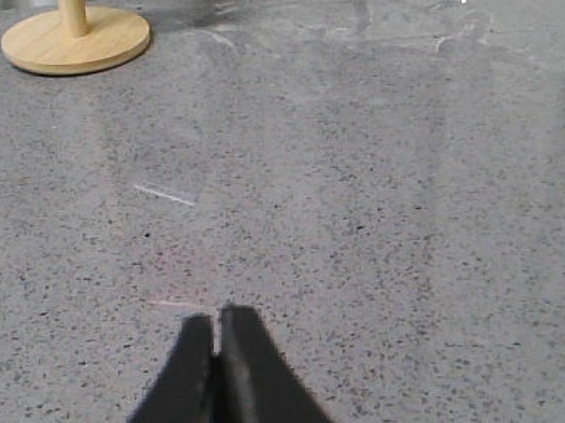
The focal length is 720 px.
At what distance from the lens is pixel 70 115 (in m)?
0.511

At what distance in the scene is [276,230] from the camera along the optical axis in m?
0.392

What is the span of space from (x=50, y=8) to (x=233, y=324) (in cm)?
68.1

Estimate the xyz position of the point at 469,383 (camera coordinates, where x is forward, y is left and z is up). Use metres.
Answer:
(0.306, -0.074, -0.069)

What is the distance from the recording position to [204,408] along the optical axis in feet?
0.283

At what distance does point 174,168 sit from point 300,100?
0.119 meters

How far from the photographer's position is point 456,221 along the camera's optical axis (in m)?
0.394

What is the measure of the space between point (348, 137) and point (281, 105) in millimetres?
66

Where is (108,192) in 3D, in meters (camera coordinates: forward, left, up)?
(0.426, 0.104, 0.011)

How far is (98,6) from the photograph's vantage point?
71.0cm

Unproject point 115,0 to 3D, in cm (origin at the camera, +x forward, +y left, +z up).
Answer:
(71.8, 16.9, 21.4)

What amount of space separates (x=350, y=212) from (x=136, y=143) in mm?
158

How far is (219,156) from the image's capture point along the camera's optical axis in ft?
1.495

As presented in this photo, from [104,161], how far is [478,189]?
0.227 meters

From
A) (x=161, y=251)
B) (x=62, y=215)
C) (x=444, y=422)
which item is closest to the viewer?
(x=444, y=422)

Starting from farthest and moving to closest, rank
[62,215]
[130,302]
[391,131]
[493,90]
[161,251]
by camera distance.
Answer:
[493,90] → [391,131] → [62,215] → [161,251] → [130,302]

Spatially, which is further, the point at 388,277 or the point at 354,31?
the point at 354,31

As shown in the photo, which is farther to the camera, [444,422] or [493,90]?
[493,90]

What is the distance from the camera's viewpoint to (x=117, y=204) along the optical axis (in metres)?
0.416

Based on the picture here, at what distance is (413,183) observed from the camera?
0.426 metres

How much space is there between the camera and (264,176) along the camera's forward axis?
0.436 m

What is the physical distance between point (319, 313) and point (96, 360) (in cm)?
10.2

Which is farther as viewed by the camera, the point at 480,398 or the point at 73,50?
the point at 73,50
